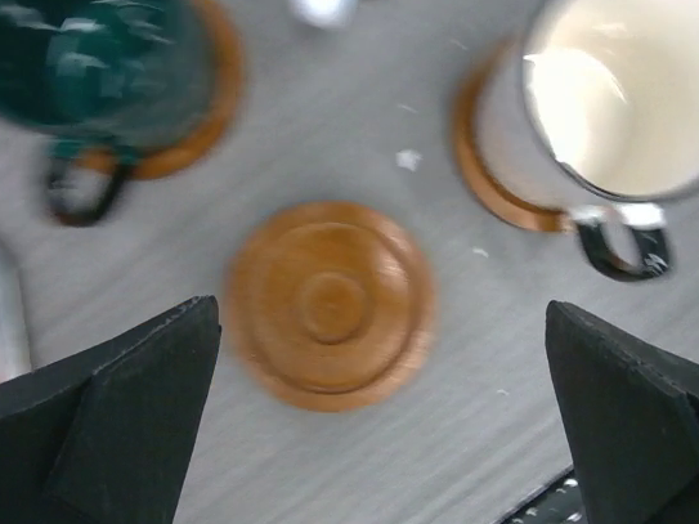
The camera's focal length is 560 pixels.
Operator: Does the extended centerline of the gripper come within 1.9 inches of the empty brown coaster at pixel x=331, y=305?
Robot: Nope
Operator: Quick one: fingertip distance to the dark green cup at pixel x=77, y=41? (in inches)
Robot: Approx. 7.9 inches
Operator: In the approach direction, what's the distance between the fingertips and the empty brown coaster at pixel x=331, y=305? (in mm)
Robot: Approx. 79 millimeters
